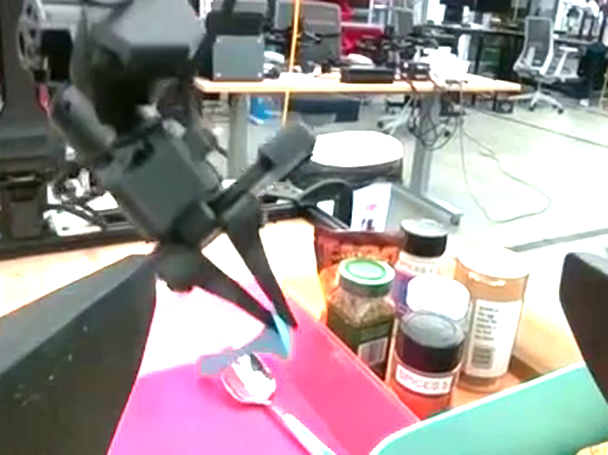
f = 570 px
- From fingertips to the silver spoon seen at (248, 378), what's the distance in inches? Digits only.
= 14.9
